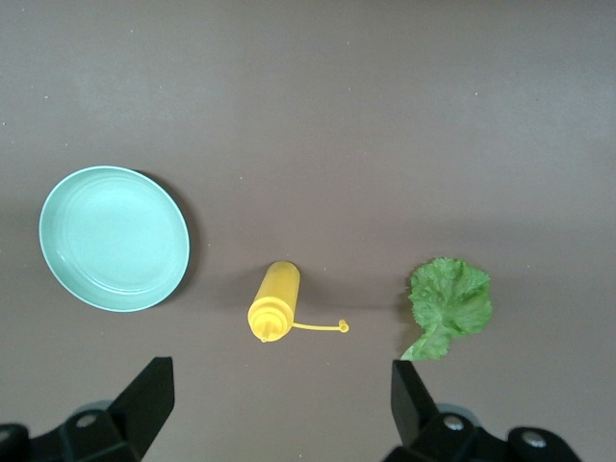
From the camera's view, if the gripper moved a little leftward, would the space between it and the lettuce get larger or smaller? -> larger
If the photo were cut along a vertical line running between the yellow squeeze bottle at x=272, y=308 and the lettuce, which piece would hold the yellow squeeze bottle at x=272, y=308, the left or right one? -> left
Does the mint-green plate at x=114, y=233 come after or before the image centre in a right-to-left scan? -> after
